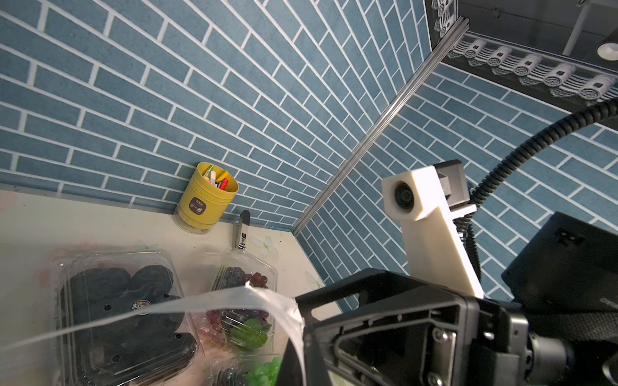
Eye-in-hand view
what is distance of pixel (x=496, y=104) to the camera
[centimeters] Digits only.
68.3
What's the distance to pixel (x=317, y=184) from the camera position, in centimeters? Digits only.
94.5
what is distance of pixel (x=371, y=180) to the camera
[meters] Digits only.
0.882
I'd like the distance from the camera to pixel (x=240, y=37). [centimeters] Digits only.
44.9
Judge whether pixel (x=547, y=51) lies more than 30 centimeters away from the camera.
yes
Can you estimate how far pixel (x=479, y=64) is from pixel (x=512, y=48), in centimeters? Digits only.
7.9
